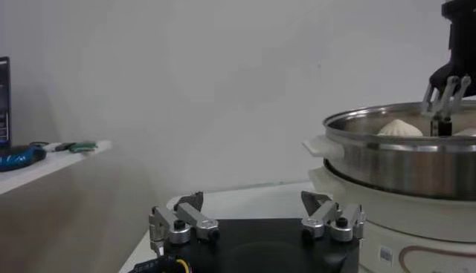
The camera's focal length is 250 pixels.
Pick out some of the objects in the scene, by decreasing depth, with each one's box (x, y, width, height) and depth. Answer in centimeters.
- black monitor: [0, 57, 11, 91]; 59.2 cm
- green plastic object: [68, 142, 29, 12]; 53.1 cm
- white steamed bun: [378, 119, 45, 17]; 43.8 cm
- blue black round object: [0, 145, 47, 27]; 41.8 cm
- metal steamer pot: [303, 101, 173, 100]; 33.4 cm
- white electric cooker: [309, 167, 167, 106]; 30.9 cm

